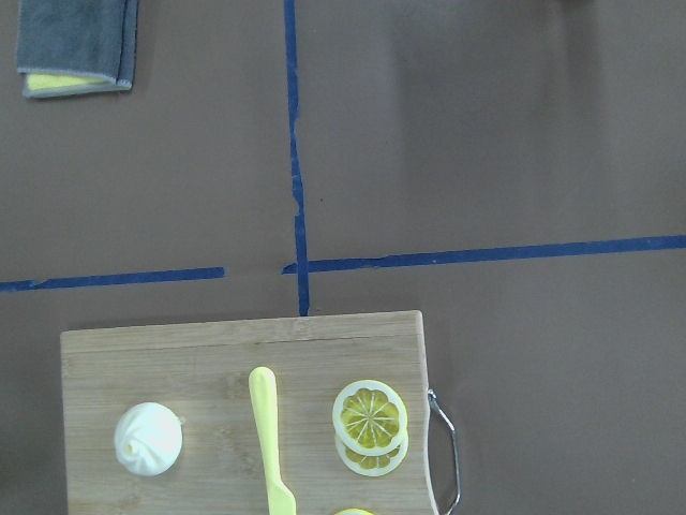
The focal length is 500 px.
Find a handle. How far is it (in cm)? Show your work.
Pixel: (261, 381)
Edges: (259, 367), (275, 479)
Apparent span = √((275 − 259)² + (479 − 367)²) = 113 px
True span ≈ 9.2 cm
Depth = focal length × true span / apparent span = 500 × 9.2 / 113 = 40.7 cm
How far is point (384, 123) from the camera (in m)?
0.422
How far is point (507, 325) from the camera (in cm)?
39.6
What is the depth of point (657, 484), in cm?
37.1
